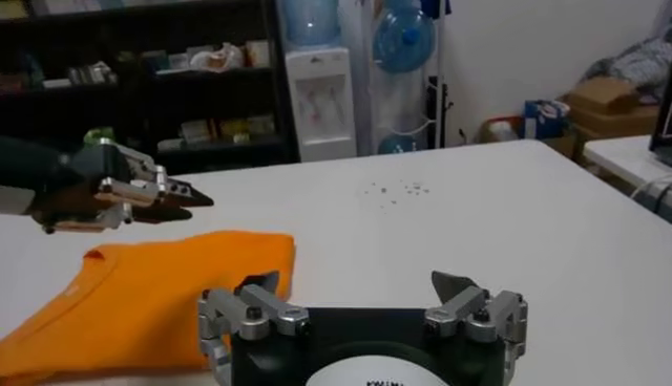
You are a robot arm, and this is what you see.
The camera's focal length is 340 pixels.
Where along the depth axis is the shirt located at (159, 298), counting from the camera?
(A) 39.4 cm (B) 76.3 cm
A

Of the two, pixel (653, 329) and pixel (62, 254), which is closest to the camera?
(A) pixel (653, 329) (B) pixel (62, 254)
A

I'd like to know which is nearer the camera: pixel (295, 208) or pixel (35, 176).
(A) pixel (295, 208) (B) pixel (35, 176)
B

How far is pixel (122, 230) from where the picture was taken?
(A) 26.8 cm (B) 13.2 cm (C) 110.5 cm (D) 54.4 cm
D

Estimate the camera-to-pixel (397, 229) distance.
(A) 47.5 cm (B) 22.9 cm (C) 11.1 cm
A

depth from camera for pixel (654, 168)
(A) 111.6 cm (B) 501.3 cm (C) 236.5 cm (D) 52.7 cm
D

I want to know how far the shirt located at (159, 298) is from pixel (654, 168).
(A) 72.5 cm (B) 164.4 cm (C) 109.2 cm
A

